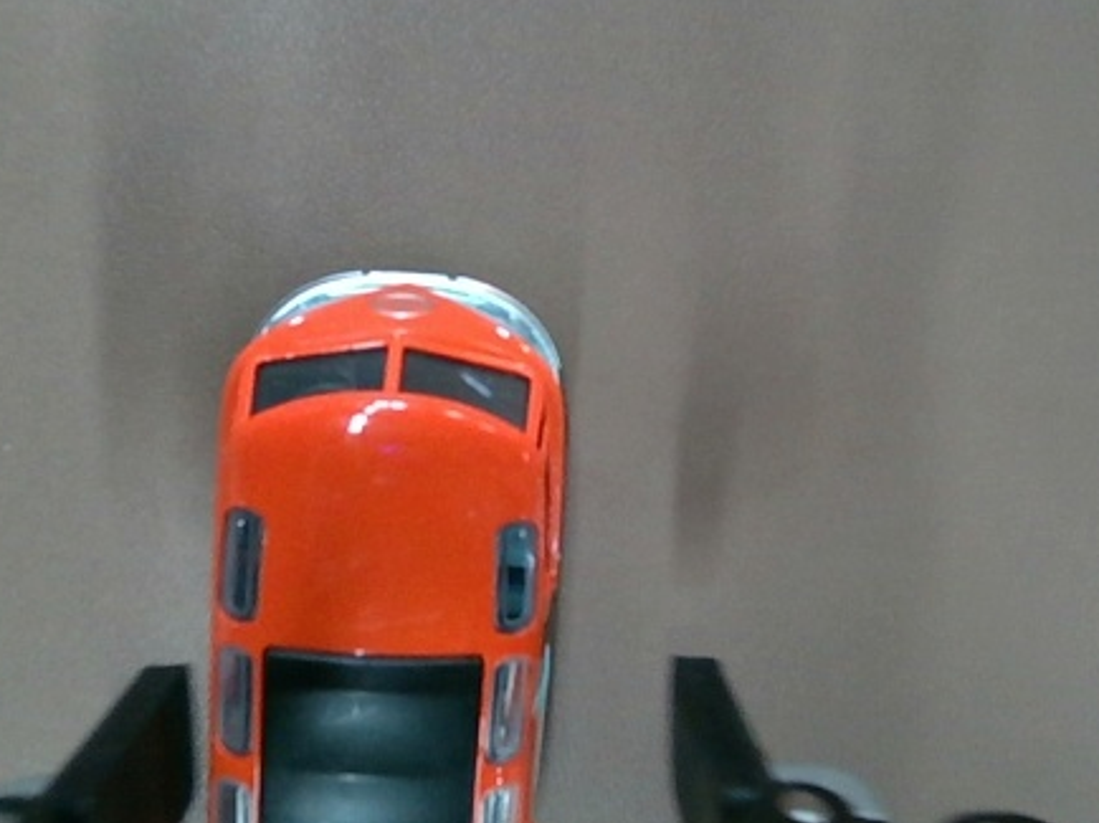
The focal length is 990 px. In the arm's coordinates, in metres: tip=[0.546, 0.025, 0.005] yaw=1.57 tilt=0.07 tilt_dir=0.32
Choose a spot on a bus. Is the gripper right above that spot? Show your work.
Bus: at (424, 717)
Where the gripper would land: (435, 696)
Error right in the picture ≈ 0.001 m
Error up in the picture ≈ 0.019 m (measured parallel to the ground, though from here the point appears below the landing spot)
Picture right, in the arm's axes = (cos(yaw), sin(yaw)) = (cos(1.57), sin(1.57)) = (0.001, 1.000)
Picture up, in the arm's axes = (-sin(yaw), cos(yaw)) = (-1.000, 0.001)
Move = error right × picture right + error up × picture up = 0.001 × (0.001, 1.000) + 0.019 × (-1.000, 0.001) = (-0.019, 0.001) m
Target = tip + move = (0.546, 0.025) + (-0.019, 0.001) = (0.527, 0.026) m
Distance to move = √((-0.019)² + 0.001²) = 0.019 m
Lined up (within 0.02 m)? 0.019 < 0.02, so yes
